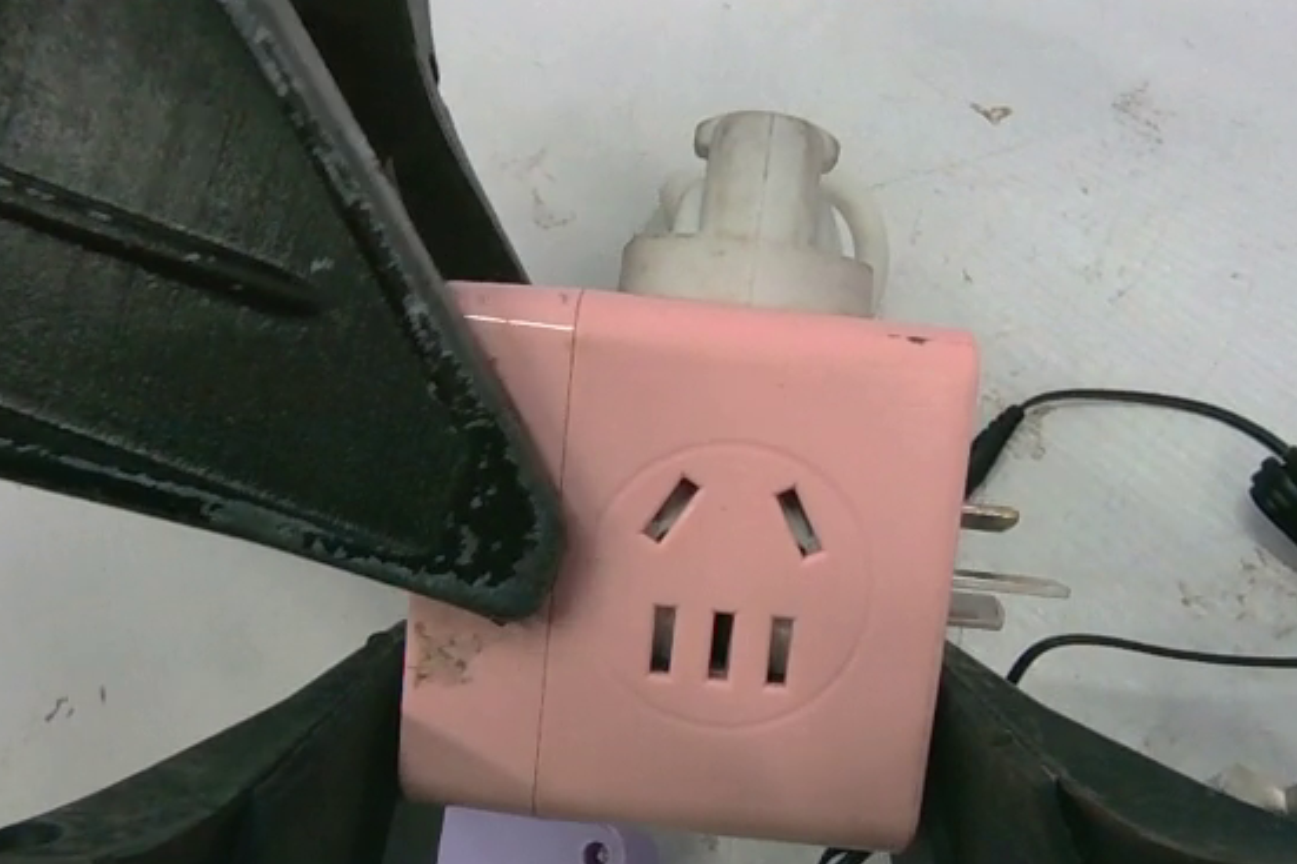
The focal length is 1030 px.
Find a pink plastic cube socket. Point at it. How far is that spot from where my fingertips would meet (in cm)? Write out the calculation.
Where the fingertips would meet: pixel (661, 644), depth ≈ 14.9 cm
Pink plastic cube socket: pixel (707, 702), depth ≈ 11.0 cm
Ahead = object depth − fingertip depth = 11.0 − 14.9 = -3.9 cm
Right of the fingertips ≈ 0.6 cm
Down from the fingertips ≈ 0.1 cm
Total distance = √(ahead² + right² + down²) = √((-3.9)² + 0.6² + 0.1²) = 3.9 cm
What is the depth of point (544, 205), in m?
0.315
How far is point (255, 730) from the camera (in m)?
0.100
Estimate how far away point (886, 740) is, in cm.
11.0
